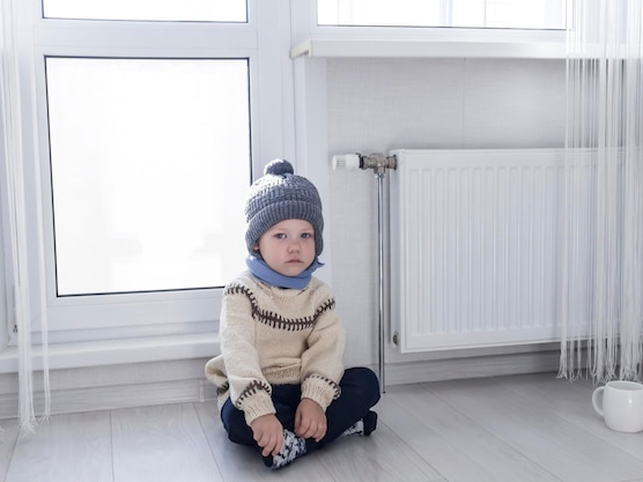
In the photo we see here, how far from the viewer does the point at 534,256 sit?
2.20m

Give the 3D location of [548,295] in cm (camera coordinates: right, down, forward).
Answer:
(60, 14, 222)

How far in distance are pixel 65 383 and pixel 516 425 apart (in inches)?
42.1

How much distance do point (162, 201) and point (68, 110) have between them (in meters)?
0.33

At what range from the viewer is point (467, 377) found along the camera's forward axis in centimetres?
230

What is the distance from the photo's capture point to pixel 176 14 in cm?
211

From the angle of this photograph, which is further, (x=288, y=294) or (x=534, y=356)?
(x=534, y=356)

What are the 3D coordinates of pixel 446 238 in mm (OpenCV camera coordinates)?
(320, -6, 2122)

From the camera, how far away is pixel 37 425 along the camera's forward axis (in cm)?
192

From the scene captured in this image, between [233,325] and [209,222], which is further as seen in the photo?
[209,222]

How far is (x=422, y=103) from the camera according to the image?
7.22 feet

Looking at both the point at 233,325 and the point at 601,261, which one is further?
the point at 601,261

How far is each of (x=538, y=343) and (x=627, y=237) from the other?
15.5 inches

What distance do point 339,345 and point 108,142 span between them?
80 centimetres

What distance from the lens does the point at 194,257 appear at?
7.22 ft

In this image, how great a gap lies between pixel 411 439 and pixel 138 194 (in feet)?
3.07

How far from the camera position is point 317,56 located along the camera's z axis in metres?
2.02

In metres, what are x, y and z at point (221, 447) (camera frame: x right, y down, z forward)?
(-0.21, 0.44, 1.76)

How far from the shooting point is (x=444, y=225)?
2116 millimetres

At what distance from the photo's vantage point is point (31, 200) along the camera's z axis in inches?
79.5

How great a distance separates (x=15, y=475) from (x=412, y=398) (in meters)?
0.97
